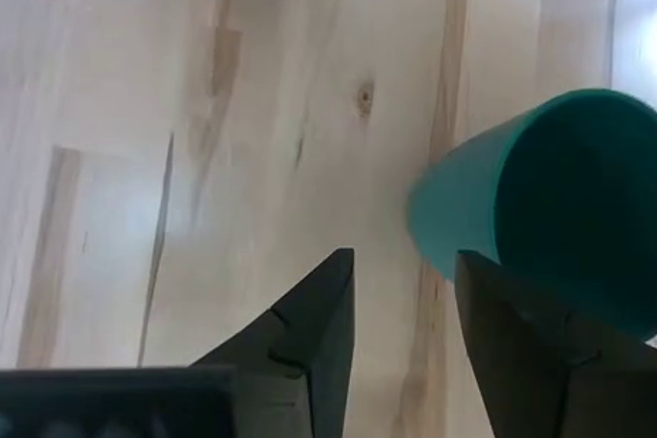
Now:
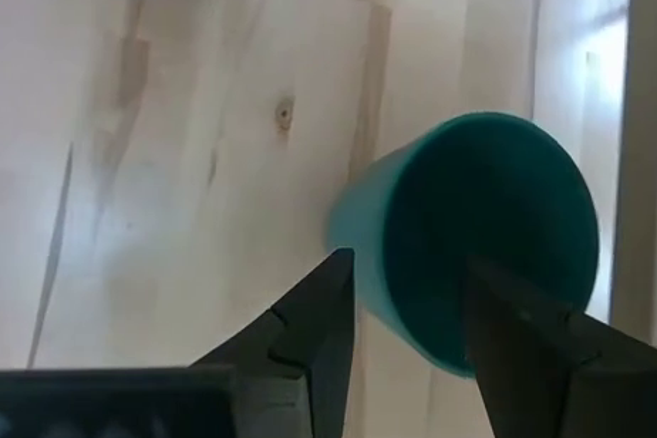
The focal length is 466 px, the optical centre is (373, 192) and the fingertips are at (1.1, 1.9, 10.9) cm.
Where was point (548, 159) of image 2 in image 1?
[654, 137]
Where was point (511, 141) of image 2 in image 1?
[617, 118]
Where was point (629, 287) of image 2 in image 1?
out of view
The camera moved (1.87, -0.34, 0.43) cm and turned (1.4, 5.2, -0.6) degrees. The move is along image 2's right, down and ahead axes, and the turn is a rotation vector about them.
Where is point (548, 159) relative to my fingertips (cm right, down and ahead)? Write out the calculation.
In image 1: (654, 137)
Lens distortion: small
With the camera's turn undone = (654, 137) rotated by (-1.4, -5.2, 0.6) degrees = (599, 153)
Shift in x = 599 - 548 = 51 px
Pixels from centre = 599 - 373 = 226 px
Depth = (focal length × move right - pixels from centre × move ahead) / shift = (466 × 1.87 - 226 × 0.43) / 51 = (871.42 - 97.18) / 51 = 774.24 / 51 = 15.2 cm
Right of the camera = (x - centre x) × depth / focal length = (548 - 373) × 15.2 / 466 = 5.7 cm
Down from the camera = (y - centre y) × depth / focal length = (159 - 192) × 15.2 / 466 = -1.1 cm
Offset = (right, down, depth) - fingertips = (5.7, -1.1, 15.2) - (1.1, 1.9, 10.9) = (4.6, -3.0, 4.3) cm
Between the fingers? no
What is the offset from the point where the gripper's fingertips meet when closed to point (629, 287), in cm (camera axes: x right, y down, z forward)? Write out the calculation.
In image 1: out of view, so can't triangulate
Estimated depth ≈ 10.4 cm
Right of the camera = (x - centre x) × depth / focal length = (629 - 373) × 10.4 / 466 = 5.7 cm
Down from the camera = (y - centre y) × depth / focal length = (287 - 192) × 10.4 / 466 = 2.1 cm
Offset = (right, down, depth) - fingertips = (5.7, 2.1, 10.4) - (1.1, 1.9, 10.9) = (4.6, 0.2, -0.5) cm
Between the fingers? maybe
